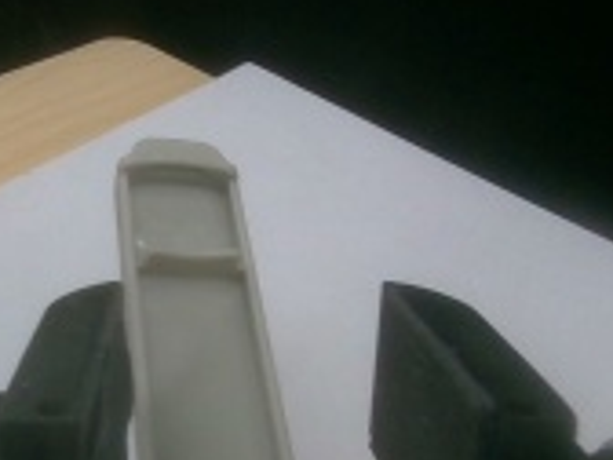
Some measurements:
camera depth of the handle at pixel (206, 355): 125 mm.
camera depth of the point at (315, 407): 297 mm.
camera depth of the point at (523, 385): 81 mm.
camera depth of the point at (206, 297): 137 mm.
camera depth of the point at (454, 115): 798 mm.
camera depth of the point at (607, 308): 406 mm.
